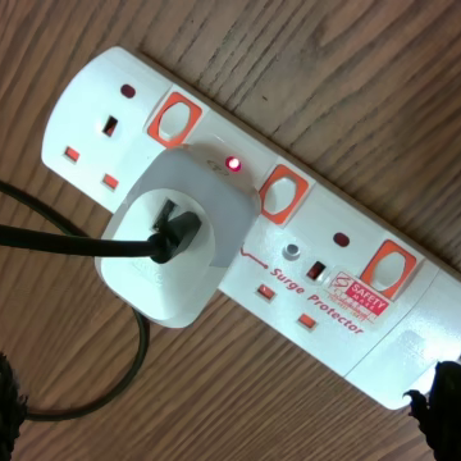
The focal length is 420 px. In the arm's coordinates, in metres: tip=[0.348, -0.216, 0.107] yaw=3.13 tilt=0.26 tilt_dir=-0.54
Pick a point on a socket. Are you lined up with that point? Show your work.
Socket: at (363, 277)
Where the gripper would land: (278, 251)
Gap right in the picture ≈ 0.036 m
Gap up in the picture ≈ -0.008 m
Picture right, in the arm's axes = (cos(yaw), sin(yaw)) = (cos(3.13), sin(3.13)) = (-1.000, 0.012)
Picture up, in the arm's axes = (-sin(yaw), cos(yaw)) = (-0.012, -1.000)
Move = gap right · picture right + gap up · picture up = 0.036 · (-1.000, 0.012) + (-0.008) · (-0.012, -1.000) = (-0.036, 0.008) m
Goal = tip + move = (0.348, -0.216) + (-0.036, 0.008) = (0.312, -0.208) m
Length of the move = √((-0.036)² + 0.008²) = 0.037 m
Lined up (within 0.02 m)? 0.037 ≥ 0.02, so no
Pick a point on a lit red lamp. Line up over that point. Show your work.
Lit red lamp: at (233, 163)
Where the gripper would land: (278, 251)
Gap right in the picture ≈ -0.020 m
Gap up in the picture ≈ 0.037 m
Picture right, in the arm's axes = (cos(yaw), sin(yaw)) = (cos(3.13), sin(3.13)) = (-1.000, 0.012)
Picture up, in the arm's axes = (-sin(yaw), cos(yaw)) = (-0.012, -1.000)
Move = gap right · picture right + gap up · picture up = -0.020 · (-1.000, 0.012) + 0.037 · (-0.012, -1.000) = (0.020, -0.037) m
Goal = tip + move = (0.348, -0.216) + (0.020, -0.037) = (0.368, -0.253) m
Length of the move = √(0.020² + (-0.037)²) = 0.042 m
Lined up to begin with (within 0.02 m)? 0.042 ≥ 0.02, so no
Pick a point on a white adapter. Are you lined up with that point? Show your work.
White adapter: at (168, 290)
Where the gripper would land: (278, 251)
Gap right in the picture ≈ -0.037 m
Gap up in the picture ≈ -0.006 m
Picture right, in the arm's axes = (cos(yaw), sin(yaw)) = (cos(3.13), sin(3.13)) = (-1.000, 0.012)
Picture up, in the arm's axes = (-sin(yaw), cos(yaw)) = (-0.012, -1.000)
Move = gap right · picture right + gap up · picture up = -0.037 · (-1.000, 0.012) + (-0.006) · (-0.012, -1.000) = (0.037, 0.006) m
Goal = tip + move = (0.348, -0.216) + (0.037, 0.006) = (0.385, -0.210) m
Length of the move = √(0.037² + 0.006²) = 0.037 m
Lined up (within 0.02 m)? 0.037 ≥ 0.02, so no
